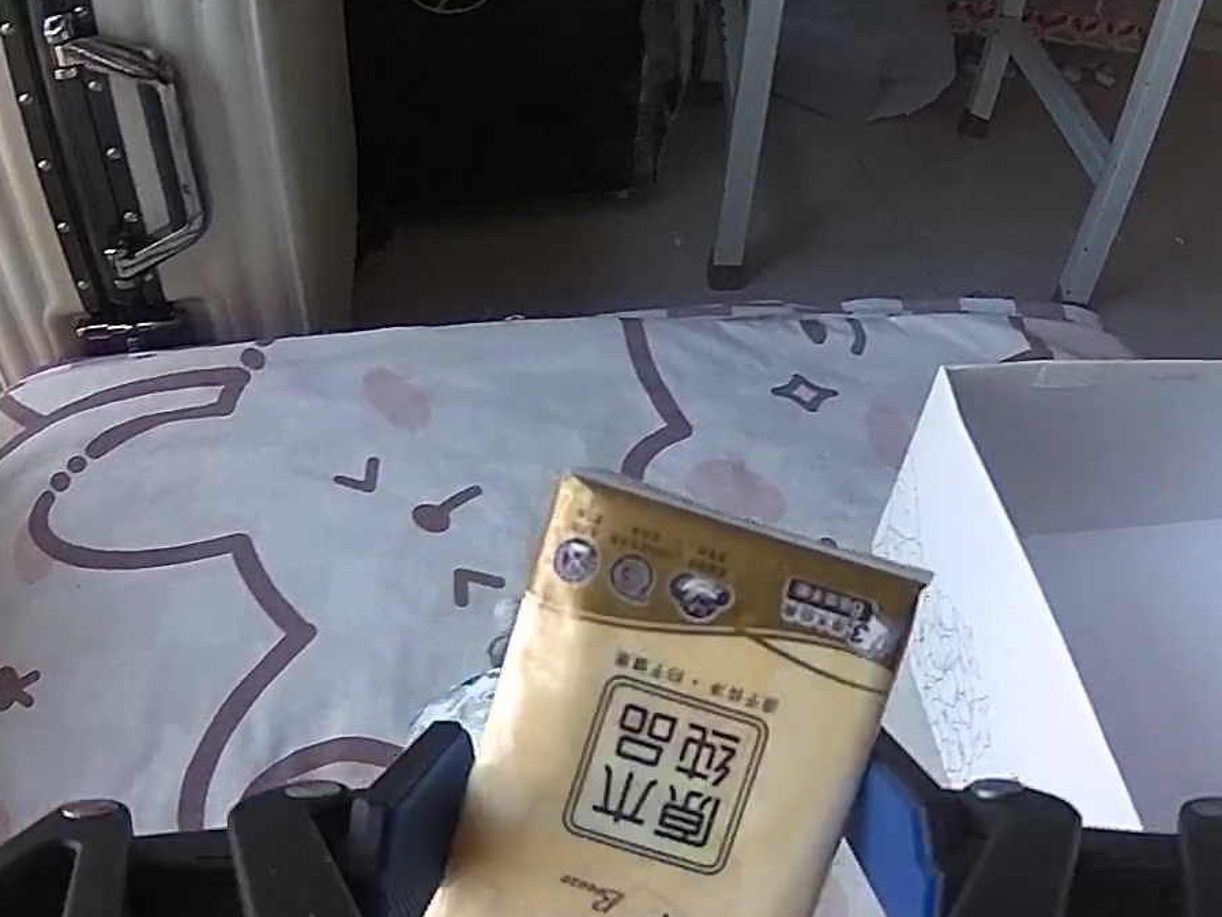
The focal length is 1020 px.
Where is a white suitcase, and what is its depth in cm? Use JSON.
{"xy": [112, 17], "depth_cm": 41.0}
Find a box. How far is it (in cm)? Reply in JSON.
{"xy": [1000, 630], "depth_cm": 35.4}
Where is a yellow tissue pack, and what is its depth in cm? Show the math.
Position in the image: (680, 740)
Edge pixels: (490, 704), (845, 820)
Size in pixels = √((845 − 490)² + (820 − 704)²) = 373 px
Actual size ≈ 4.9 cm
Depth = focal length × actual size ÷ size in pixels = 1020 × 4.9 ÷ 373 = 13.4 cm
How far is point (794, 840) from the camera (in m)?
0.127
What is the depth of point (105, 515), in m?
0.467
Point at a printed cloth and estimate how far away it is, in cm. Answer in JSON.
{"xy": [222, 548], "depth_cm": 45.9}
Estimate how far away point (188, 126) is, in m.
0.467
